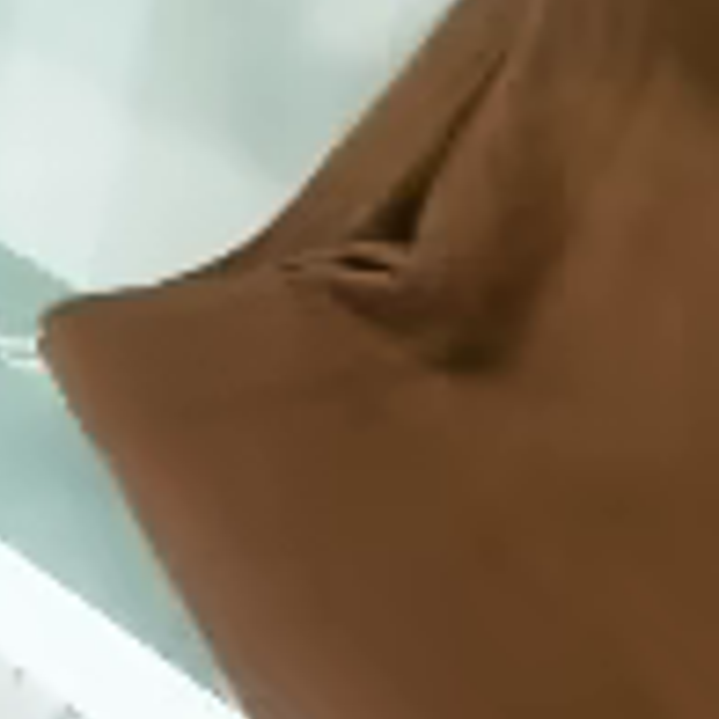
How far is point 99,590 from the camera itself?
1.192 ft

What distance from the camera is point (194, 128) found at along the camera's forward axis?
326 mm

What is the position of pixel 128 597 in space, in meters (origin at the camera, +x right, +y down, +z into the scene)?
(-0.049, 0.051, 0.358)

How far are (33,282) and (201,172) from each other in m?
0.06

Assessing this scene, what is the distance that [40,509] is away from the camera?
0.37m

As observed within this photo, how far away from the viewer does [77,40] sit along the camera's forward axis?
1.131 feet

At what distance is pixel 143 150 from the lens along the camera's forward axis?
0.34 metres

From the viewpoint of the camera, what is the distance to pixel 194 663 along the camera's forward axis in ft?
1.14

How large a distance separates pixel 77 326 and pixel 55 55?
57 millimetres

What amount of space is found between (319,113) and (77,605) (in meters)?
0.13

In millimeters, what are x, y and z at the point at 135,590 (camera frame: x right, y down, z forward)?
(-47, 49, 357)

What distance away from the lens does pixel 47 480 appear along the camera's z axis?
369mm

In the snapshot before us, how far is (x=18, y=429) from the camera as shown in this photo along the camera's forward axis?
373 millimetres

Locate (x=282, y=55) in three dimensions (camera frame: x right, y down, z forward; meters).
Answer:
(-0.014, -0.054, 0.309)

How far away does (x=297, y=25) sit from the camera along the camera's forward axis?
307 millimetres
